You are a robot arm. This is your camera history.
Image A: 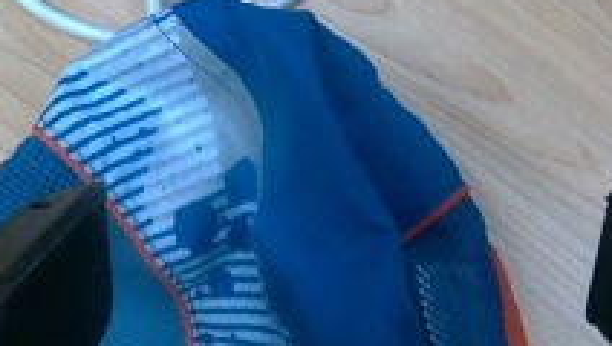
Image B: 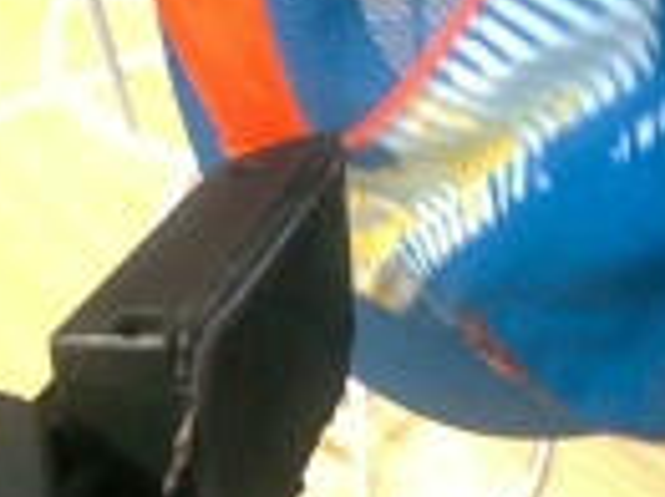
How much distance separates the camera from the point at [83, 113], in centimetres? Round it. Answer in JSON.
{"estimate_cm": 56}

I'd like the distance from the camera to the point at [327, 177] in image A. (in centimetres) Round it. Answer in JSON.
{"estimate_cm": 12}

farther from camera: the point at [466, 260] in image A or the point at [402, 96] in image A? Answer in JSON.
{"estimate": "point at [402, 96] in image A"}

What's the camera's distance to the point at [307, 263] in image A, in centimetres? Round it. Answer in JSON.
{"estimate_cm": 12}

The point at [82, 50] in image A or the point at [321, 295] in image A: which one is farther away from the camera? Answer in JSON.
{"estimate": "point at [82, 50] in image A"}

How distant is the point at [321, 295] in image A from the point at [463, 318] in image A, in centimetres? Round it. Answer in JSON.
{"estimate_cm": 5}

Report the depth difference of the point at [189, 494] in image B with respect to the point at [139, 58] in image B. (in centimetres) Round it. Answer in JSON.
{"estimate_cm": -51}

